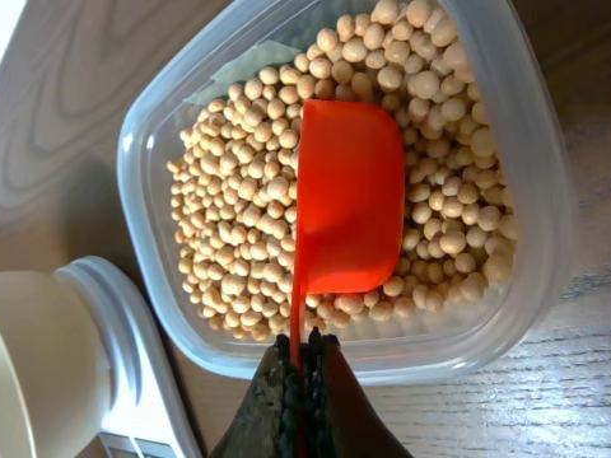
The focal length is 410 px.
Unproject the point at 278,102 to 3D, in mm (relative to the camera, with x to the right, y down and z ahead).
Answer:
(-10, -45, 148)

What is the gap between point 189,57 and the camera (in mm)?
136

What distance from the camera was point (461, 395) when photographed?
18.1 centimetres

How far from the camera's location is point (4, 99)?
44.4 cm

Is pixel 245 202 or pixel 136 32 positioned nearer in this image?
pixel 245 202

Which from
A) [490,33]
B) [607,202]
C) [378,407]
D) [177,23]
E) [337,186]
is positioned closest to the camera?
[490,33]

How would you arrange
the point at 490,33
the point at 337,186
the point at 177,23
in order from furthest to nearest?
the point at 177,23, the point at 337,186, the point at 490,33

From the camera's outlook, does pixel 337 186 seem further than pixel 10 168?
No

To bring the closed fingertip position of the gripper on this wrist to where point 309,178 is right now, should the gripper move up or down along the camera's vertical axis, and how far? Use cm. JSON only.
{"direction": "up", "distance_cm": 4.8}

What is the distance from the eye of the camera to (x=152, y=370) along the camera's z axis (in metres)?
0.308

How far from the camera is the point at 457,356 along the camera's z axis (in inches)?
3.93

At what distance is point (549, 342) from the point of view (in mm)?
155

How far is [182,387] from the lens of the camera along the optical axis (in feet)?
1.062

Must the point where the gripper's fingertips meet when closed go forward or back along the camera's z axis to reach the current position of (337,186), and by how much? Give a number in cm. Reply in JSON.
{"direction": "forward", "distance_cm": 1.7}

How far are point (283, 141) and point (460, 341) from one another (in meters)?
0.088

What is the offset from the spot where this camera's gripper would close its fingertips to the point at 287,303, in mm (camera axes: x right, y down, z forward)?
(-3, -7, 58)

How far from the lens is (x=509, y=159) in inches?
3.44

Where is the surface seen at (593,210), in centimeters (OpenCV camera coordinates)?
(9.5, -0.6, 13.9)

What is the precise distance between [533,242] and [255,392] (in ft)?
0.209

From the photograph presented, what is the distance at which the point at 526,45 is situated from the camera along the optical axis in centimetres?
8.7

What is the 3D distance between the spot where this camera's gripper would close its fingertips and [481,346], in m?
0.045

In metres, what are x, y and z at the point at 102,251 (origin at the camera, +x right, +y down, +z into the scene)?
(-0.184, 0.020, 0.366)

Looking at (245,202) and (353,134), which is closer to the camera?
(353,134)

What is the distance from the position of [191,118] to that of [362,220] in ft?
0.307

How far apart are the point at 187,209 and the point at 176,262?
25mm

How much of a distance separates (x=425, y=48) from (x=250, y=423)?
103 millimetres

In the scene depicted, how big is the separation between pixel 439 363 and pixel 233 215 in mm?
97
